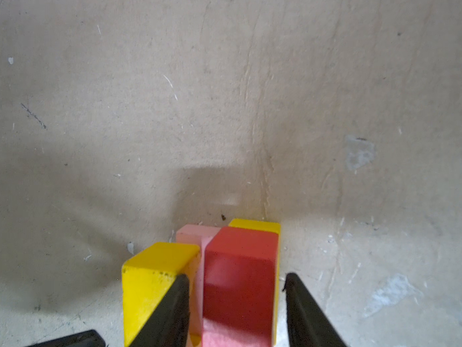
teleop check: sideways distance from claw to the scuffed yellow block near (150, 271)? Report lengths in mm. No need to be exact.
Probably 35 mm left.

Estimate how far the pink block near (197, 235) sits to the left or right of the gripper tips. Report lengths in mm. No need to be exact.
20 mm left or so.

How far is the red block near (241, 253) displaced sideways from the gripper fingers? Report lengths in mm. No need to be exact.
About 4 mm right, I think.

